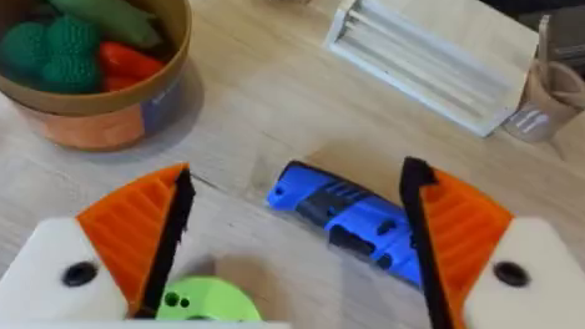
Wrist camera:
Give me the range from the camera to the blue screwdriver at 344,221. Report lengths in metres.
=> 0.346 m.
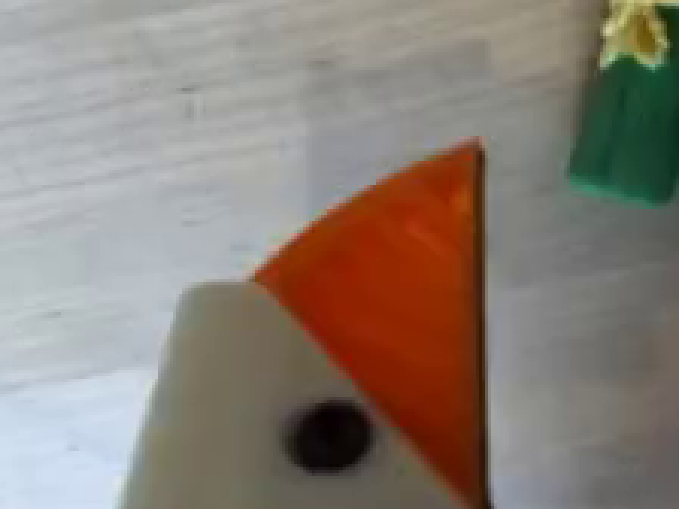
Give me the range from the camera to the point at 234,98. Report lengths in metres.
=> 0.264 m.
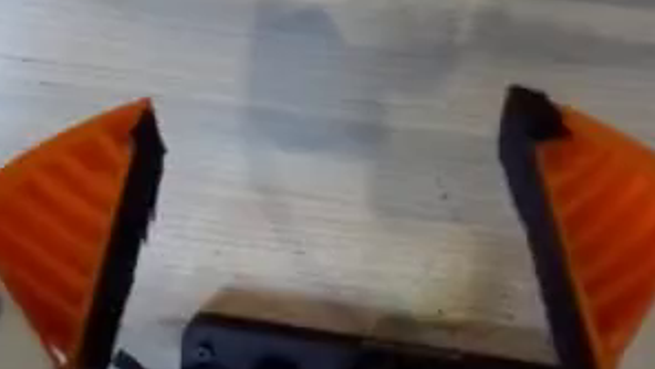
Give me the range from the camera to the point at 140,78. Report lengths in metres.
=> 0.338 m.
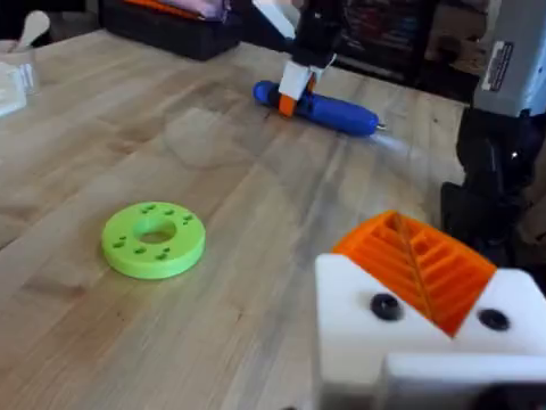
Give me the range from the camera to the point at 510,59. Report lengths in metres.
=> 0.401 m.
